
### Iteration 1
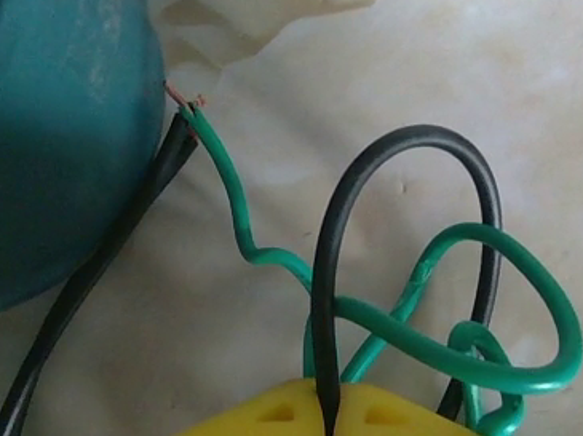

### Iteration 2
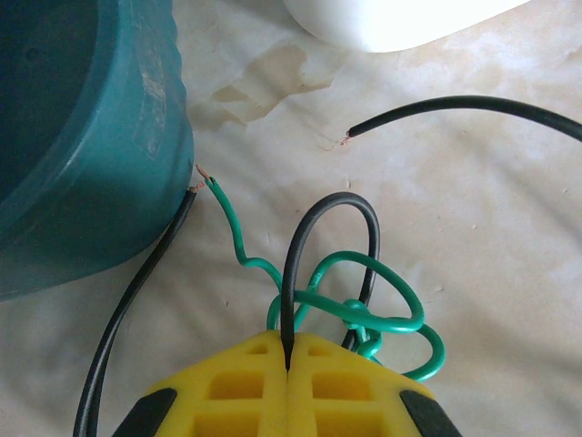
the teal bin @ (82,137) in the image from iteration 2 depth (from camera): 66 millimeters
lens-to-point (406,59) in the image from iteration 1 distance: 123 millimeters
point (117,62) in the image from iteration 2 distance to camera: 70 millimeters
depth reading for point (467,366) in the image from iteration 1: 74 millimeters
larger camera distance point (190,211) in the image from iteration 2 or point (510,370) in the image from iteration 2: Point (190,211) in the image from iteration 2
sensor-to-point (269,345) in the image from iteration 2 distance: 83 millimeters
